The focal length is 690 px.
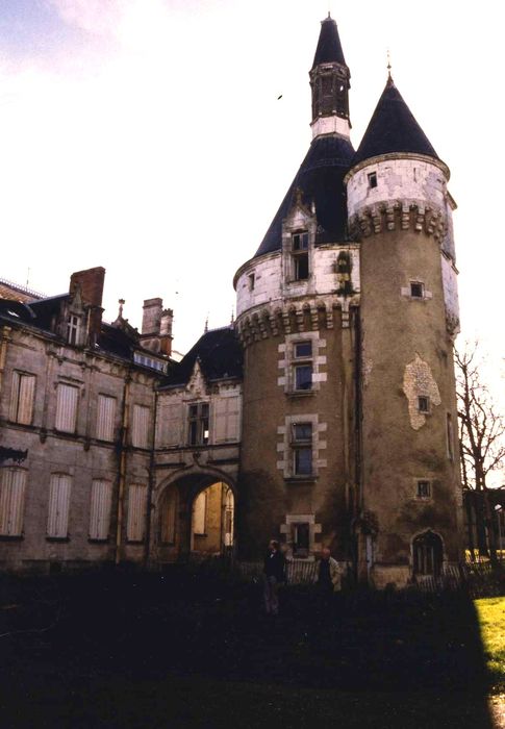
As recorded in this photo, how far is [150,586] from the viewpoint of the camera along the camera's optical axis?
2419 centimetres

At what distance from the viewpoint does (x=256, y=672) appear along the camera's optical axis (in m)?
11.0

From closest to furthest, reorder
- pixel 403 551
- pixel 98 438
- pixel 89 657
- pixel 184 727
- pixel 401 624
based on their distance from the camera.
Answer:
pixel 184 727
pixel 89 657
pixel 401 624
pixel 403 551
pixel 98 438

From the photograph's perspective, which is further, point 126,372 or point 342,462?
point 126,372

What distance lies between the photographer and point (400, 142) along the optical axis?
91.9ft

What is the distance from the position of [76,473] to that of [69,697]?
20.6 metres

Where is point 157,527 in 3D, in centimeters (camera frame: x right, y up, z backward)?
(-447, -769, -3250)

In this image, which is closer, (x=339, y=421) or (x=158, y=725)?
(x=158, y=725)

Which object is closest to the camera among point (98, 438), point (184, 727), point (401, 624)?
point (184, 727)

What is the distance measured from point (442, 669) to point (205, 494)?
87.0 feet

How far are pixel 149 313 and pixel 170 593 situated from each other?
68.3 ft

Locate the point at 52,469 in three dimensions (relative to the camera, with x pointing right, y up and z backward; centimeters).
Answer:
(-819, -429, -2820)

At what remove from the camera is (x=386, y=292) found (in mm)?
26344

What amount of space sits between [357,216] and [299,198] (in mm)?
3038

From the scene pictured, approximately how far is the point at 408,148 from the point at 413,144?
470 millimetres

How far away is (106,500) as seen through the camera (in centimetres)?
3064

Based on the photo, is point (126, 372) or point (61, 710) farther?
point (126, 372)

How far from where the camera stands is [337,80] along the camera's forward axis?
116 ft

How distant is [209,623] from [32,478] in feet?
45.6

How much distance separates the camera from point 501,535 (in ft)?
236

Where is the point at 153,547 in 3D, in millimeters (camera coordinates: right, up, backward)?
(-4628, -8550, -32219)

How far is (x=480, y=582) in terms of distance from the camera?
73.4 ft

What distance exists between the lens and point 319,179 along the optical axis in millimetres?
32031
